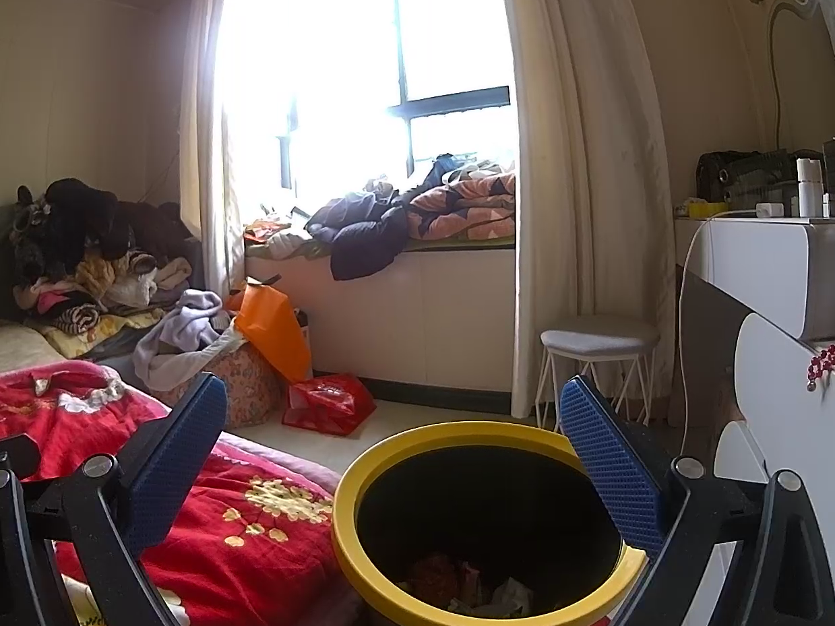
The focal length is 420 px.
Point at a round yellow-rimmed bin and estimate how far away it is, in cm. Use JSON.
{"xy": [496, 495], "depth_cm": 39.5}
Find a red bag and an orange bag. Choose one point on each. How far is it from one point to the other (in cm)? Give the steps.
Red bag: pixel (327, 404), depth ≈ 151.7 cm
Orange bag: pixel (267, 322), depth ≈ 159.5 cm
Gap in the image plane ≈ 39.6 cm
Depth gap = 159.5 − 151.7 = 7.8 cm
Straight-line distance = √(gap in the image plane² + depth gap²) = √(39.6² + 7.8²) = 40.4 cm
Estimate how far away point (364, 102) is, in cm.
241.6
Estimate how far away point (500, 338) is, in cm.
148.6
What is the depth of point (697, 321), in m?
1.062
